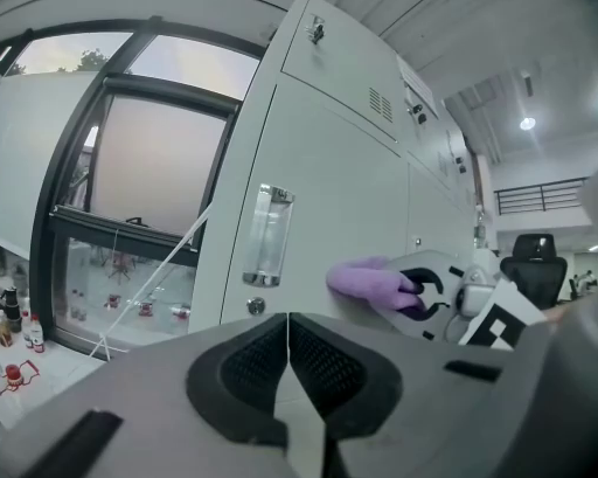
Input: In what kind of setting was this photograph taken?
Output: An indoor office or workshop space
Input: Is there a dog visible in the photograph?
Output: No, there is no dog visible in the photograph.
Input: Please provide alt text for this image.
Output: A wide-angle view from a gripper facing pale cabinets beside a dark-framed window, with a second gripper near a purple object.
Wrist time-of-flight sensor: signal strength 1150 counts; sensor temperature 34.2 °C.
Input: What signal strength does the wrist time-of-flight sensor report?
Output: 1150 counts
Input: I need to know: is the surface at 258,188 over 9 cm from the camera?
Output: yes
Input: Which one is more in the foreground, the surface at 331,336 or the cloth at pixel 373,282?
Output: the surface at 331,336
